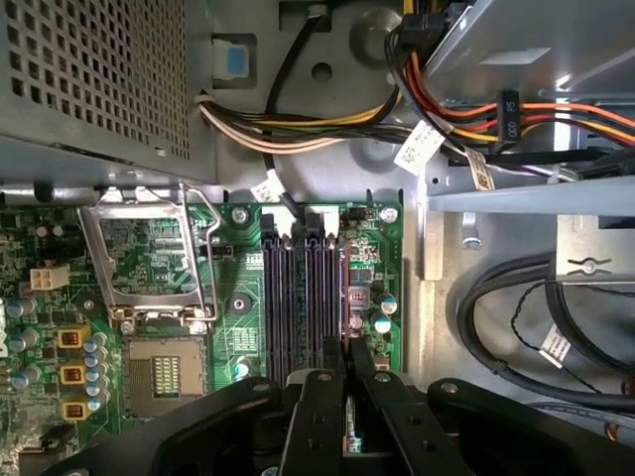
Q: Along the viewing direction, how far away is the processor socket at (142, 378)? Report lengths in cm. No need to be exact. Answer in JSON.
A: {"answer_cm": 19}
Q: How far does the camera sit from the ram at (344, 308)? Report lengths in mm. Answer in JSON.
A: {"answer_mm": 187}
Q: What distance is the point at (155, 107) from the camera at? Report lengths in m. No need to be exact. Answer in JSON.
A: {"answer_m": 0.12}
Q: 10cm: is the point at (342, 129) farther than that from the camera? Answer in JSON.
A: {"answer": true}
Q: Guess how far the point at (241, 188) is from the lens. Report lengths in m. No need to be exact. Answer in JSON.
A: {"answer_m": 0.20}
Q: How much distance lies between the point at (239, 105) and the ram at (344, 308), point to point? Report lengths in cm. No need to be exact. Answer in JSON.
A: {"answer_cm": 11}
